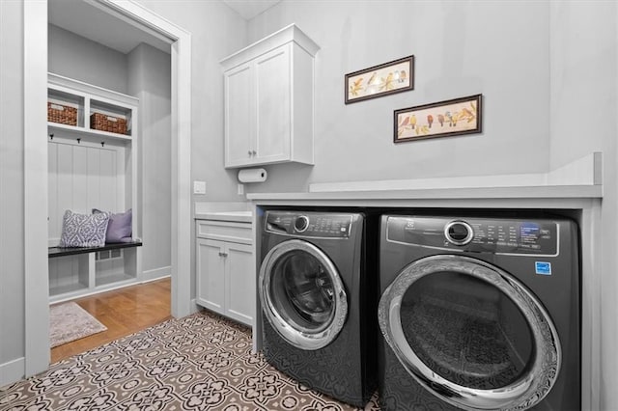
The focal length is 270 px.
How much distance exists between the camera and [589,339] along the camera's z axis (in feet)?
2.59

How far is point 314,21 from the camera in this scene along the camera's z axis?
2.36m

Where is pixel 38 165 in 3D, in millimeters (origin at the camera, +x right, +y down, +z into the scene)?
(-1481, -219, 1494)

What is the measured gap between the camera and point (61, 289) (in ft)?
9.10

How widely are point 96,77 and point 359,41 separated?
3165mm

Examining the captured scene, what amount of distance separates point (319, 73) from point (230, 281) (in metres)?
1.83

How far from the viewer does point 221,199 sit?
2.59 meters

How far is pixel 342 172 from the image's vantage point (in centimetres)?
221

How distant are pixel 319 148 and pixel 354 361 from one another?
1633 mm

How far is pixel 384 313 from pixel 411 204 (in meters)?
0.45

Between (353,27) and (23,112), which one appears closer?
(23,112)

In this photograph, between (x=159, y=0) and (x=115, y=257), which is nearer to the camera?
(x=159, y=0)

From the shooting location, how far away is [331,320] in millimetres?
1277

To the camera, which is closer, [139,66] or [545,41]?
[545,41]

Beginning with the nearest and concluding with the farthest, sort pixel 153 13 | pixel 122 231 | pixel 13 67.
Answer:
1. pixel 13 67
2. pixel 153 13
3. pixel 122 231

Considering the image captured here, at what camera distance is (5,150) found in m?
1.40

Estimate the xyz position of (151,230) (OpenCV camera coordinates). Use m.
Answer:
(-1.96, 0.31, 3.39)

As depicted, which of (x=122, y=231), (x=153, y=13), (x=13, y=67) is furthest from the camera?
(x=122, y=231)

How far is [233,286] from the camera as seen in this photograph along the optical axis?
197 cm

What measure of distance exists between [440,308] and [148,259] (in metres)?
3.40

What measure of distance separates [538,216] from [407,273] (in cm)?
46

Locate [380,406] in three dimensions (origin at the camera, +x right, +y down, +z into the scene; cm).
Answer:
(31, 85, 116)

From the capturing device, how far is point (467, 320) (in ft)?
3.20
